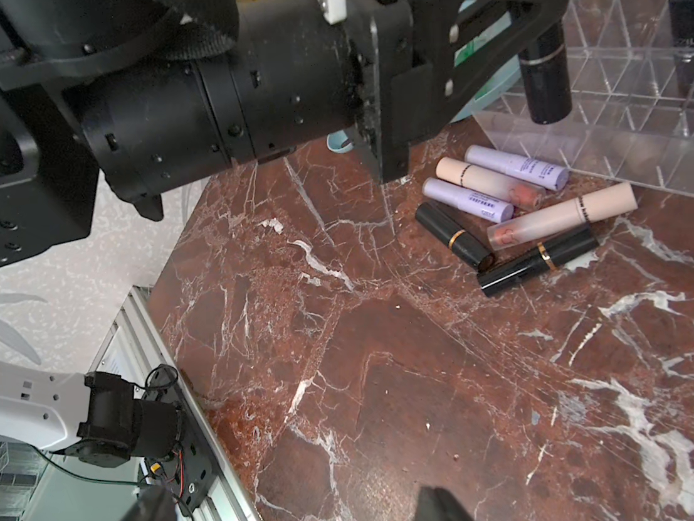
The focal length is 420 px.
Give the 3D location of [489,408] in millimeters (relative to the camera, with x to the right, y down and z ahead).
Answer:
(101, 101, 327)

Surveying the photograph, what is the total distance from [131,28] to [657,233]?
323mm

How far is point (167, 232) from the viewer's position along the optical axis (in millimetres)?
732

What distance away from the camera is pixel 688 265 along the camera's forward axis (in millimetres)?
288

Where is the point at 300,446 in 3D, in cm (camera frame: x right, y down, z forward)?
(-4.8, 17.0, 41.4)

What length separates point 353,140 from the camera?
19.5 cm

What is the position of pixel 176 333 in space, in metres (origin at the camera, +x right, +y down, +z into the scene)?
(-0.259, 0.103, 0.609)

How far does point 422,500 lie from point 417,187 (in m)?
0.356

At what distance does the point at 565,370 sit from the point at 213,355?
1.314 ft

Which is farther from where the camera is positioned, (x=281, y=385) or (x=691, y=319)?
(x=281, y=385)

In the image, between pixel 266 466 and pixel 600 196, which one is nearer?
pixel 600 196

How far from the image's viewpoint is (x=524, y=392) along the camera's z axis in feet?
1.038

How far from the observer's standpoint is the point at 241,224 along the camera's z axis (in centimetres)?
59.3

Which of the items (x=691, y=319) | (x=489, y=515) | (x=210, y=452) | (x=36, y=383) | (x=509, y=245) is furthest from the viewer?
(x=210, y=452)

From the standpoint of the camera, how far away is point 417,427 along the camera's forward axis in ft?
1.157

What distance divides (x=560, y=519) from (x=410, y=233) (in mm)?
230

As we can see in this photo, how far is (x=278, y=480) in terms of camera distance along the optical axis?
1.367 ft

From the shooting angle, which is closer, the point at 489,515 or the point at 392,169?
the point at 392,169

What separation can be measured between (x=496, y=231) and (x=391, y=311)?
11.2 centimetres

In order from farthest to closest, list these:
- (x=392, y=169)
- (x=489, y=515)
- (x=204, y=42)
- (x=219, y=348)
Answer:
(x=219, y=348) > (x=489, y=515) > (x=392, y=169) > (x=204, y=42)

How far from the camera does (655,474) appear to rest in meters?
0.265

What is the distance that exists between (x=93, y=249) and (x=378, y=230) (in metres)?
0.523

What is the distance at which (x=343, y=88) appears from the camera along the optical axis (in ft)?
0.555
